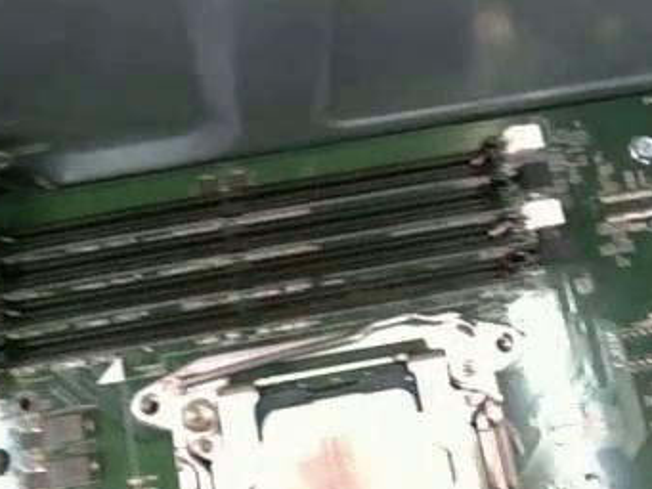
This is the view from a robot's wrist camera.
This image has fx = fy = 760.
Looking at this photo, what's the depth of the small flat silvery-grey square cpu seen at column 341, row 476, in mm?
186 millimetres
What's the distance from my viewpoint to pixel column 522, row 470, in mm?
197 millimetres
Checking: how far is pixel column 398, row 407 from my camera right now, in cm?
19.2 centimetres
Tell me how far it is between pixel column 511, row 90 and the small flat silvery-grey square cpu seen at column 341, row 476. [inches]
4.4 inches
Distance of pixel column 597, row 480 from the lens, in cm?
19.8 centimetres
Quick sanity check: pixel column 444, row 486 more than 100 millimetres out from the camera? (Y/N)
Y
